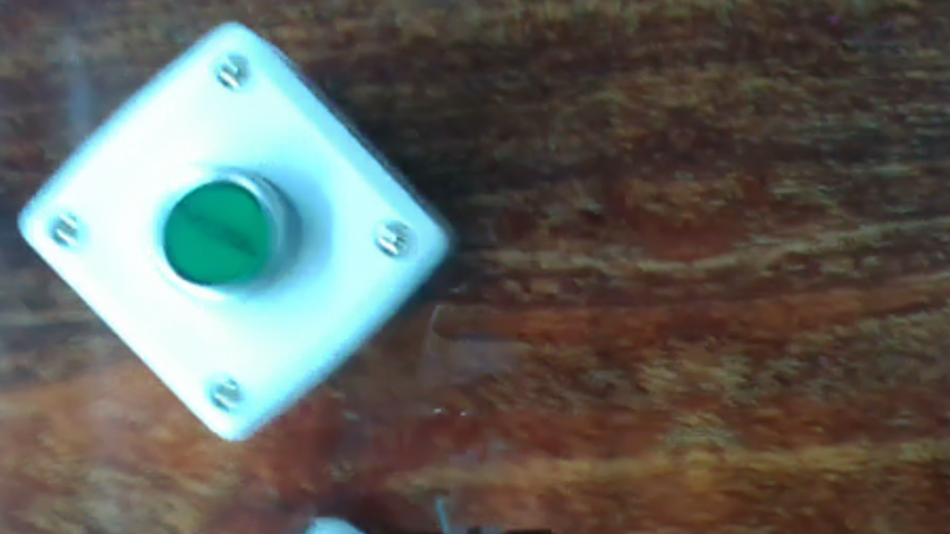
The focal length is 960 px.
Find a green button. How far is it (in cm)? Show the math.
Pixel: (217, 227)
Endpoints: (164, 234), (274, 234)
Size in pixels = 274 − 164 = 110 px
Real size ≈ 2.4 cm
Distance from the camera = focal length × real size / size in pixels = 960 × 2.4 / 110 = 20.9 cm
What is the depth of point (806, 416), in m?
0.289
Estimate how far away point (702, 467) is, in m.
0.290
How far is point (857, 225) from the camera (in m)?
0.286
